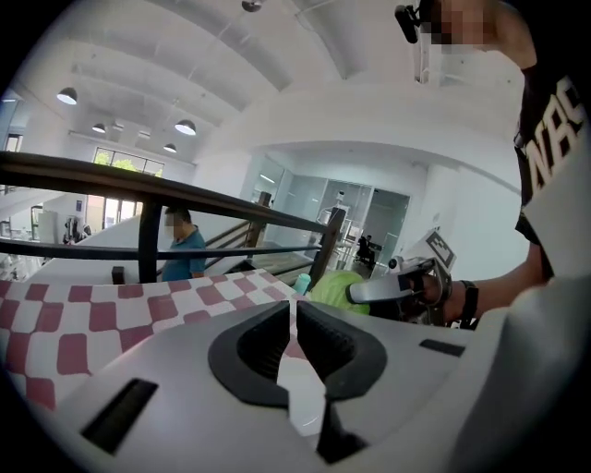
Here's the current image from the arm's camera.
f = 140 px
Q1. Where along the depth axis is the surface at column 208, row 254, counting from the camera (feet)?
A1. 1.6

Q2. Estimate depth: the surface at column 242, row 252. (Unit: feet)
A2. 2.0

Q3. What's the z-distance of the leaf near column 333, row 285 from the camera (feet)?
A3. 0.5

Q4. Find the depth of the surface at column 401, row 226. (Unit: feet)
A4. 9.0

